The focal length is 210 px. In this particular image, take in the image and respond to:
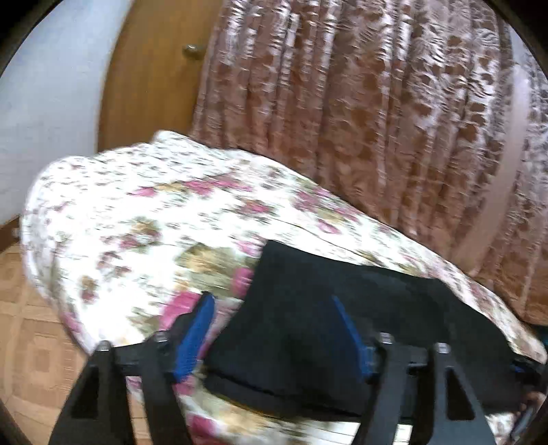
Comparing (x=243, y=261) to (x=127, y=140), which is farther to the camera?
(x=127, y=140)

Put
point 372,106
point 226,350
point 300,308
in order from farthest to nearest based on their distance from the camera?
point 372,106
point 300,308
point 226,350

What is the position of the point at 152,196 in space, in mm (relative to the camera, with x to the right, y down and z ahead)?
(-197, -69, 302)

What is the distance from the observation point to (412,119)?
40.7 centimetres

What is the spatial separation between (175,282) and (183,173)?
34.4 centimetres

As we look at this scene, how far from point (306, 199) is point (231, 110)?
0.395 meters

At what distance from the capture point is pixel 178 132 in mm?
735

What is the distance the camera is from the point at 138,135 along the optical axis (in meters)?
0.843

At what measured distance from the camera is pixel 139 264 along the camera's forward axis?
18.6 centimetres

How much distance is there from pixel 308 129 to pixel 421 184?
377mm

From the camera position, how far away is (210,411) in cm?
10.9

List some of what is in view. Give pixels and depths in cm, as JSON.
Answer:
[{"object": "wooden door", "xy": [143, 86], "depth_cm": 71.1}, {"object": "floral bedspread", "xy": [136, 212], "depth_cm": 25.2}]

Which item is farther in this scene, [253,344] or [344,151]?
[344,151]

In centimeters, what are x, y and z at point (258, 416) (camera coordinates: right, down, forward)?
(-1.0, 13.2, 11.4)

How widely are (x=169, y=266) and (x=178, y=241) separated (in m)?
0.047

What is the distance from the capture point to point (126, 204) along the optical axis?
259 mm

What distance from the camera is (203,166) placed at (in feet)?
1.696

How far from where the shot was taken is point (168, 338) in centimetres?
7.2
